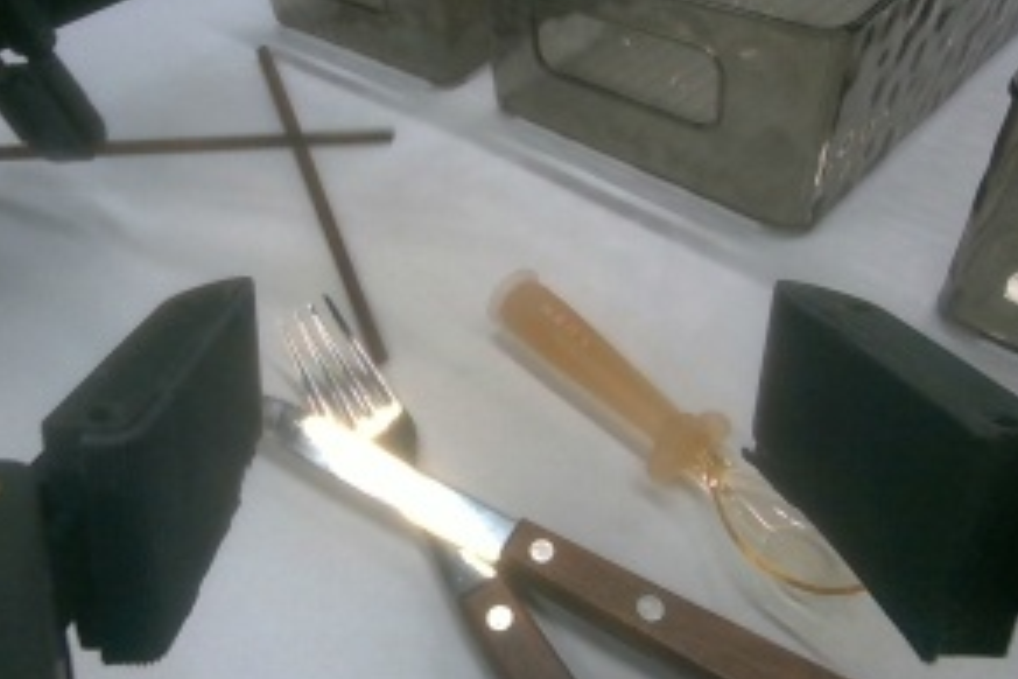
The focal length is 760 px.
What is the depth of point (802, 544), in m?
0.186
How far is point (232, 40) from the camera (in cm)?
45.0
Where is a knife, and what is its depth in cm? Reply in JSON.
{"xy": [669, 628], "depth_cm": 16.5}
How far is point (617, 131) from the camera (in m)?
0.295
